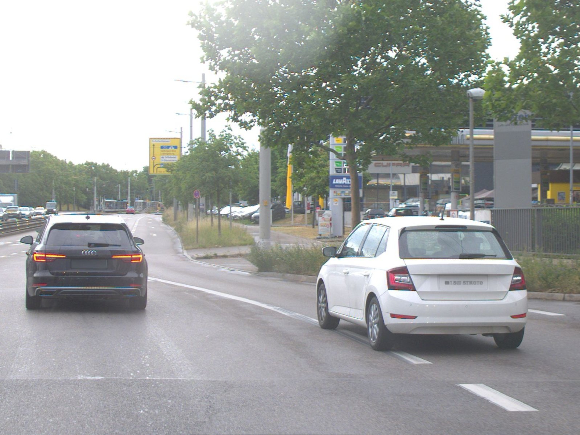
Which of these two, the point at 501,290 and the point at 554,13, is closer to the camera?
the point at 501,290

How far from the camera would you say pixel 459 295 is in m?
12.5

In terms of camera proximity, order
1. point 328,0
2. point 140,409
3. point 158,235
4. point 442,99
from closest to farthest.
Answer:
point 140,409 < point 158,235 < point 442,99 < point 328,0

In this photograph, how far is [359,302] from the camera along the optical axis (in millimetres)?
14492

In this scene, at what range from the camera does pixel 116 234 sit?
17.2 metres

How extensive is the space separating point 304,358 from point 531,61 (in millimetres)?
10784

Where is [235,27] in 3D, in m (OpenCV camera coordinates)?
(-1.38, -4.73, 31.14)

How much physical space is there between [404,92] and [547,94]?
44.0 feet

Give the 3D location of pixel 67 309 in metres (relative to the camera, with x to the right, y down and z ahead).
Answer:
(-3.24, 1.33, 18.03)

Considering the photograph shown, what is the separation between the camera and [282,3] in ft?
96.6

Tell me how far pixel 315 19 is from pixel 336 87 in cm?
209

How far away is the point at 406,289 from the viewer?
499 inches

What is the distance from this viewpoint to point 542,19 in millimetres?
20981

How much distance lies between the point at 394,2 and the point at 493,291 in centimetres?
1639

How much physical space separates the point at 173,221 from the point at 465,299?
586 centimetres

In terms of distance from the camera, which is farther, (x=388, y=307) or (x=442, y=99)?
(x=442, y=99)

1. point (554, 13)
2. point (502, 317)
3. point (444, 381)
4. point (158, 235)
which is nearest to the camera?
point (444, 381)

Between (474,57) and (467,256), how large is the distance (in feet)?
52.9

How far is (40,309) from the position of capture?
56.5 ft

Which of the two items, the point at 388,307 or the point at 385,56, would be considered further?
the point at 385,56

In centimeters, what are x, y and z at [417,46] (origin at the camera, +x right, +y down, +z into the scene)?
(285, -380, 2782)

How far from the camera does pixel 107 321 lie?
55.5ft

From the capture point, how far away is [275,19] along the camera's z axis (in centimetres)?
2992
